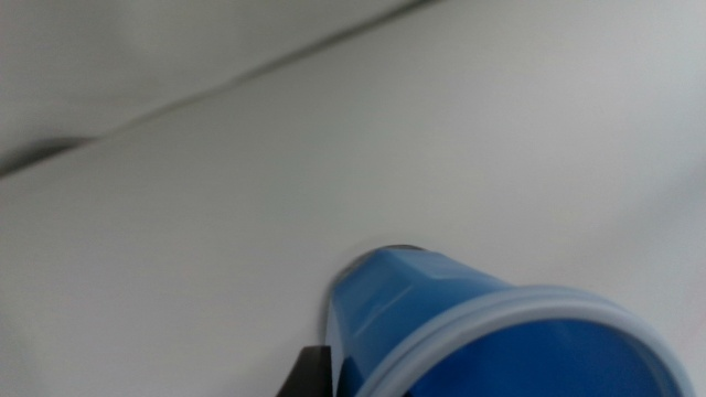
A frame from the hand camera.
Based on this photo, what's the distance between the cup at 442,320 and point 329,199, in millimeters? A rough figure will do. Number only.
Answer: 110
Based on this photo, what's the distance between point 335,362 and point 299,291, in millimeters? A rough figure will do. Number only.
Answer: 93
Based on this photo, what's the distance between point 544,349 and point 574,238, in millimeters? A rough figure will do. Number only.
Answer: 109
Based on this photo, what's the distance between point 428,188 and point 650,190, in millimeters? A rough figure will do. Number only.
Answer: 129
Guess how far point 335,362 is from the lens. Answer in millimeters. A rough figure will do. Number only.
Answer: 173
From where the camera stands, is the cup at 442,320 or point 329,199 closer?
Answer: cup at 442,320
Please report the distance between the lens and point 299,291. Answer in millimeters. A rough figure will do. Number only.
Answer: 263
